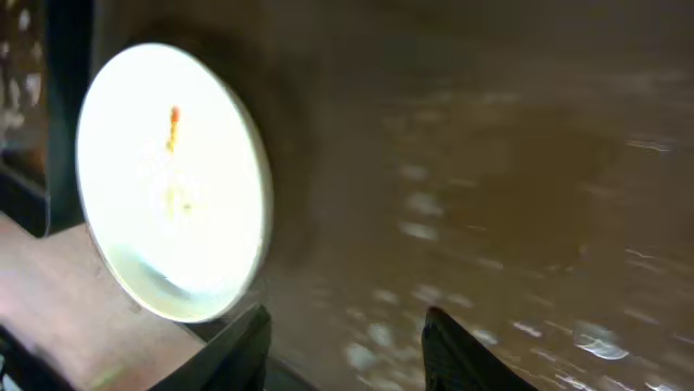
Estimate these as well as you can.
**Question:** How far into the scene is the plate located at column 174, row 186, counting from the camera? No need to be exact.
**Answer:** About 26 cm

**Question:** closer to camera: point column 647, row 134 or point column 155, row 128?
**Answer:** Point column 647, row 134

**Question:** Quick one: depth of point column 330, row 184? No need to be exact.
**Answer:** About 20 cm

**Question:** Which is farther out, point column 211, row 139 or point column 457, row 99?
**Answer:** Point column 211, row 139

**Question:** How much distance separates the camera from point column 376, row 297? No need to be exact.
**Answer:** About 20 cm

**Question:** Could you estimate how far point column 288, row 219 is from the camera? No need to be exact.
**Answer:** About 22 cm

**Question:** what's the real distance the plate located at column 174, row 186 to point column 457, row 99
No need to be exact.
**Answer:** About 21 cm

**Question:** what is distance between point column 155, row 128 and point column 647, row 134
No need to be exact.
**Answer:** About 29 cm

